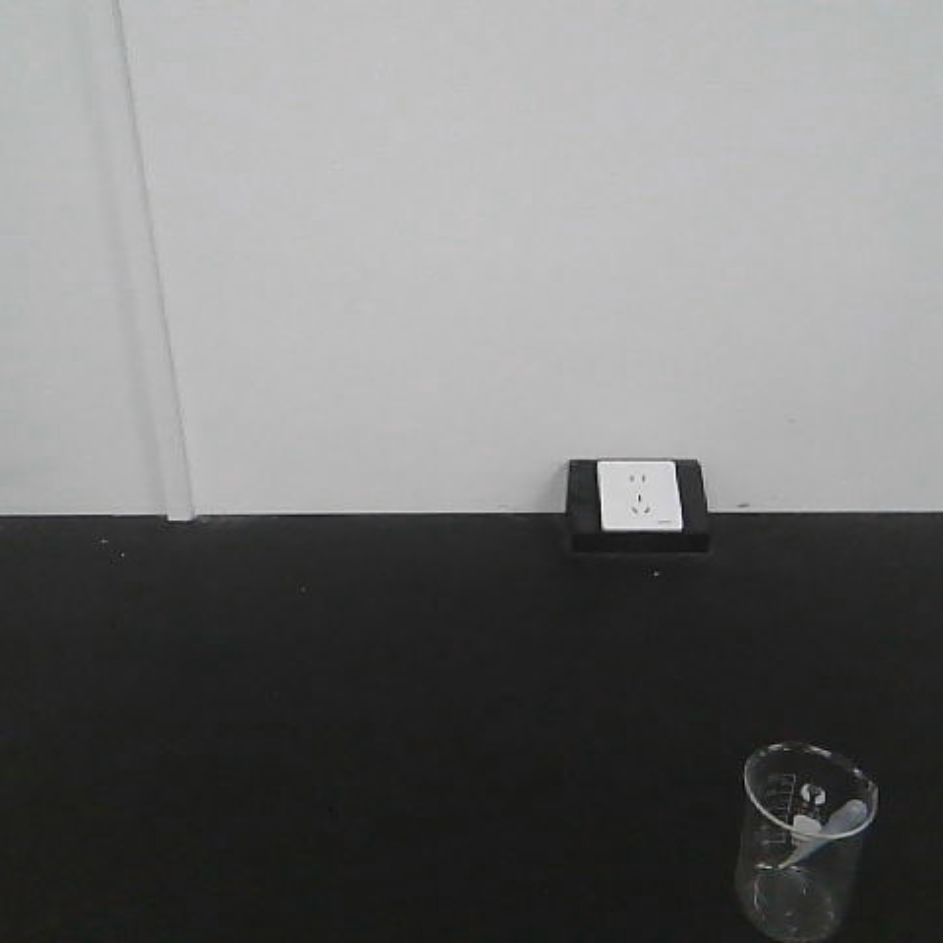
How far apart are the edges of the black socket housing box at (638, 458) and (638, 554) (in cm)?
10.9
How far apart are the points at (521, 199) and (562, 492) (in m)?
0.325
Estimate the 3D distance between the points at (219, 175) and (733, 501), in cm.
64.5
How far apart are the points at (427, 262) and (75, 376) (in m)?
0.405
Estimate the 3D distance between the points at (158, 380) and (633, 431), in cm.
51.1
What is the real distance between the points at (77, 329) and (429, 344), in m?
0.370
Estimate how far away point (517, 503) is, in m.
1.104
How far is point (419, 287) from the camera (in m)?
0.998
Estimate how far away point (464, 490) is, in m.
1.096
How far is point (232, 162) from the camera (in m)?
0.944
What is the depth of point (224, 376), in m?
1.031
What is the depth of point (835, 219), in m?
0.978
